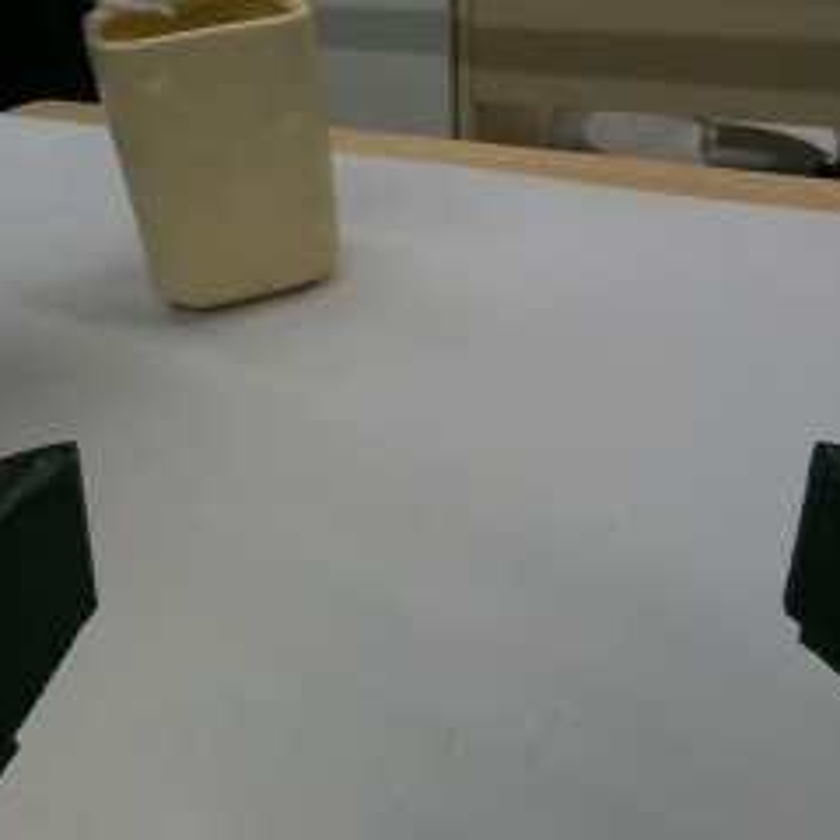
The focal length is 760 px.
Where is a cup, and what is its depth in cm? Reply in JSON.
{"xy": [208, 61], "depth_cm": 26.1}
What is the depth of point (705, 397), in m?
0.255
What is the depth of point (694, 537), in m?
0.209
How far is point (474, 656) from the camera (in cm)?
18.5
